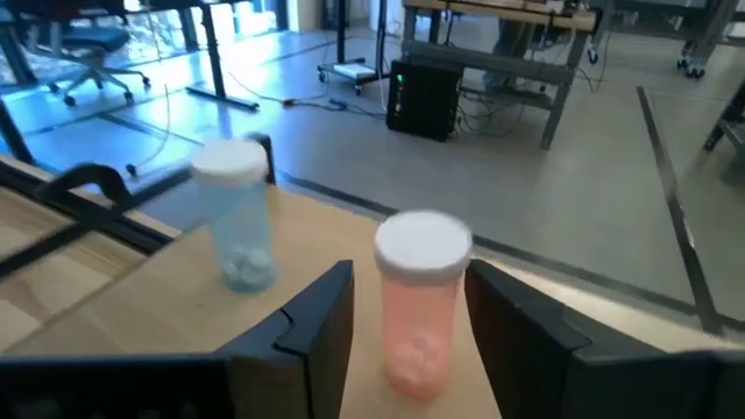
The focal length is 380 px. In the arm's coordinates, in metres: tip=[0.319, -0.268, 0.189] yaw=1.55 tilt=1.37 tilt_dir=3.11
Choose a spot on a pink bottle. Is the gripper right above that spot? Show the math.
Pink bottle: at (421, 296)
Going straight down, the gripper lands at: (416, 274)
Error right in the image ≈ 0.001 m
Error up in the image ≈ -0.010 m
Image right, in the arm's axes = (cos(yaw), sin(yaw)) = (cos(1.55), sin(1.55)) = (0.021, 1.000)
Image up, in the arm's axes = (-sin(yaw), cos(yaw)) = (-1.000, 0.021)
Move = error right × image right + error up × image up = 0.001 × (0.021, 1.000) + (-0.010) × (-1.000, 0.021) = (0.010, 0.001) m
Goal = tip + move = (0.319, -0.268) + (0.010, 0.001) = (0.329, -0.267) m
Distance to move = √(0.010² + 0.001²) = 0.010 m
Lined up (within 0.02 m)? 0.010 < 0.02, so yes
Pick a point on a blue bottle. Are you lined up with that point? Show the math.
Blue bottle: at (236, 221)
Going straight down, the gripper lands at: (416, 274)
Error right in the image ≈ -0.066 m
Error up in the image ≈ 0.038 m
Image right, in the arm's axes = (cos(yaw), sin(yaw)) = (cos(1.55), sin(1.55)) = (0.021, 1.000)
Image up, in the arm's axes = (-sin(yaw), cos(yaw)) = (-1.000, 0.021)
Move = error right × image right + error up × image up = -0.066 × (0.021, 1.000) + 0.038 × (-1.000, 0.021) = (-0.039, -0.065) m
Goal = tip + move = (0.319, -0.268) + (-0.039, -0.065) = (0.280, -0.333) m
Distance to move = √((-0.039)² + (-0.065)²) = 0.076 m
Lined up (within 0.02 m)? 0.076 ≥ 0.02, so no
